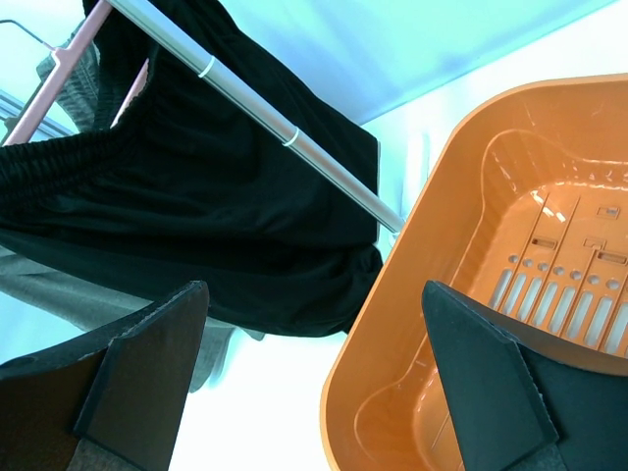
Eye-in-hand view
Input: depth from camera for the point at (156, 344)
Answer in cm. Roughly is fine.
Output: 10 centimeters
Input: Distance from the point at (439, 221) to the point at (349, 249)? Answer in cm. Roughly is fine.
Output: 20 centimeters
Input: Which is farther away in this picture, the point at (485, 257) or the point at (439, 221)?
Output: The point at (485, 257)
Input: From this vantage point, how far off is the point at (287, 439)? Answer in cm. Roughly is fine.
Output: 54 centimeters
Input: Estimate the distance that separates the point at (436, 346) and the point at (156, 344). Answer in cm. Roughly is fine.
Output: 9 centimeters
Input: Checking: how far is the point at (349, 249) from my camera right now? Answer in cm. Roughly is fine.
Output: 57 centimeters
